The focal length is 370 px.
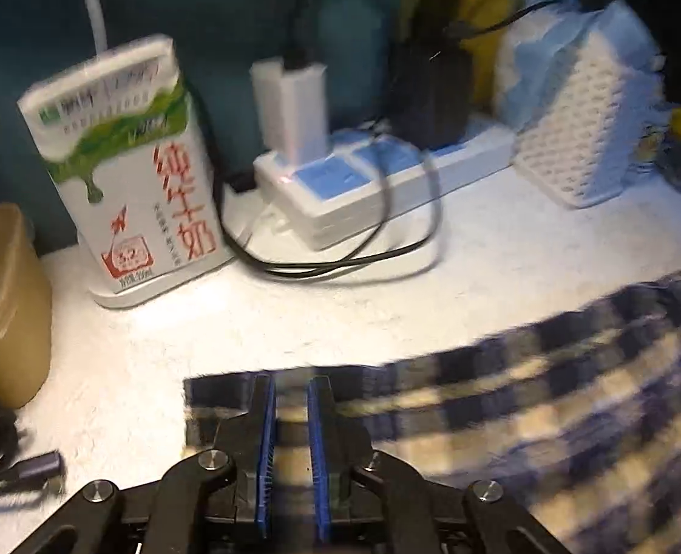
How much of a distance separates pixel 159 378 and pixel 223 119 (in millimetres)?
150

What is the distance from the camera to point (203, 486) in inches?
2.56

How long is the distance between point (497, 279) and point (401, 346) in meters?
0.071

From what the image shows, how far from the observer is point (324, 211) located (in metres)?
0.186

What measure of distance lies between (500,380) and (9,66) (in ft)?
0.879

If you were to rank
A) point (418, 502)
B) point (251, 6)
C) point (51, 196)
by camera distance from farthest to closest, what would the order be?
point (51, 196) → point (251, 6) → point (418, 502)

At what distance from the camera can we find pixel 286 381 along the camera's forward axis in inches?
5.46

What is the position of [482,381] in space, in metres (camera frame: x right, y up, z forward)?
(0.056, -0.040, 0.134)

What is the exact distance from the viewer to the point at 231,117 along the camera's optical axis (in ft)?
0.654

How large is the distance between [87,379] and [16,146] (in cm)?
13.6

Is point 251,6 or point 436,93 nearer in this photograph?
point 251,6

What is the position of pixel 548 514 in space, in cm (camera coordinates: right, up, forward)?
(8.0, -8.4, 9.9)

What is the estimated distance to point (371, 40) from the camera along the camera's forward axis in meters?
0.181

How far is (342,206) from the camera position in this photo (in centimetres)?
18.9

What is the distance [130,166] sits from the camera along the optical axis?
0.424 feet

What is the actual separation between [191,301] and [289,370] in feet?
0.222

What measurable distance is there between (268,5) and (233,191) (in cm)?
11.7

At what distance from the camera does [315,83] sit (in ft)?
0.593

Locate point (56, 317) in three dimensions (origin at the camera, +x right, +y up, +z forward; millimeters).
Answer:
(-157, -21, 163)

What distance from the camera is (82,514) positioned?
0.160 ft

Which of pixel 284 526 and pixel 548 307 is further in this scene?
pixel 548 307

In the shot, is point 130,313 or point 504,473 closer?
point 504,473

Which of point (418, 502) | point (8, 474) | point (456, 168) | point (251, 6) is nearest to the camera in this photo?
point (418, 502)
